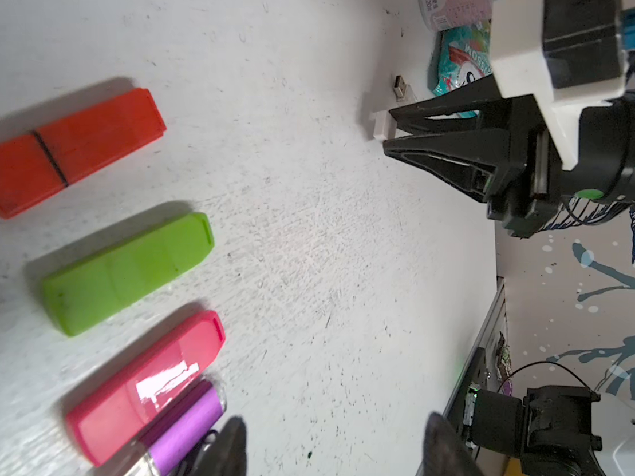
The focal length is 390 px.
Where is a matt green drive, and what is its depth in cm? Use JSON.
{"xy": [90, 289], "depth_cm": 11.7}
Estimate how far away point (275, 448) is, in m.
0.200
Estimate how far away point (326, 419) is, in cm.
23.9
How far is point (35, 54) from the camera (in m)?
0.111
